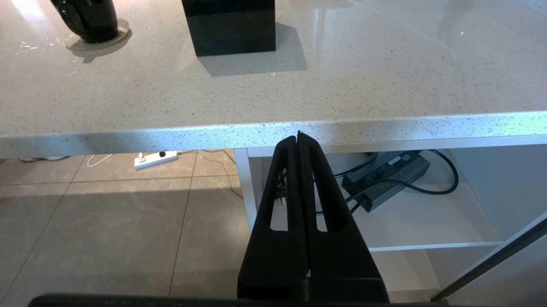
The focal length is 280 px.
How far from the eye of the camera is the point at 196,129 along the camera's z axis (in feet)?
1.045

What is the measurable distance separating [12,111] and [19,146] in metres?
0.066

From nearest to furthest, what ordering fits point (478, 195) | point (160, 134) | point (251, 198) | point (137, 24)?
point (160, 134), point (251, 198), point (137, 24), point (478, 195)

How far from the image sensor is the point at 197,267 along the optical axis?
3.364 feet

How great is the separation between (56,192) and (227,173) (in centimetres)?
80.1

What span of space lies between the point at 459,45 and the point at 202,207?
1031 millimetres

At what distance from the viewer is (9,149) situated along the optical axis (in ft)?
1.081

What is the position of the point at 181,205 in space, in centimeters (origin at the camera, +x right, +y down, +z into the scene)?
(-40.8, 21.9, 118.4)

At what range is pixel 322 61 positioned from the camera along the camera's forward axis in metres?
0.412

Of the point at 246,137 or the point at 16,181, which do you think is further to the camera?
the point at 16,181

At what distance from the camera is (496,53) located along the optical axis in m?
0.419

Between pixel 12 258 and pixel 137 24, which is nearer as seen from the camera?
pixel 137 24

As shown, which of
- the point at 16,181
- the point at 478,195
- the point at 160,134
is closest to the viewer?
the point at 160,134

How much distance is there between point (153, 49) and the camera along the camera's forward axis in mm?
455

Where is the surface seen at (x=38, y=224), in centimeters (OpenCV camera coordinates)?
(-102.4, 30.2, 117.1)

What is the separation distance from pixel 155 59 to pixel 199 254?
0.826 m

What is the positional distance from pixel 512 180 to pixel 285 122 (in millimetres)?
580

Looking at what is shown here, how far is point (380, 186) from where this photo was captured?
64.7 centimetres

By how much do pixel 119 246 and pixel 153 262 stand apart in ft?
0.550

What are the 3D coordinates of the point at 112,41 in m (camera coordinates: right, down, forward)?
(-0.286, -0.198, 0.476)

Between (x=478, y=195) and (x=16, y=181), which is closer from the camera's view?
(x=478, y=195)

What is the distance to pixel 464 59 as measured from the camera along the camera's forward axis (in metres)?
0.410

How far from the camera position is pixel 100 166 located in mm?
1346
